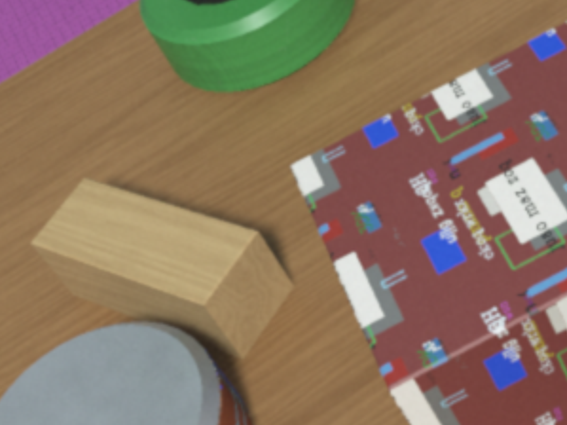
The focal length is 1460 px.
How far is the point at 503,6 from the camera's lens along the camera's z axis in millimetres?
560

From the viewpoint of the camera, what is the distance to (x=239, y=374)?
1.621 ft

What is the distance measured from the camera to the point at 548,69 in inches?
17.35

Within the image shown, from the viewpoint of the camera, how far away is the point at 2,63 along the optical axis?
190.2 centimetres

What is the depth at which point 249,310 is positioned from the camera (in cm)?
49.3
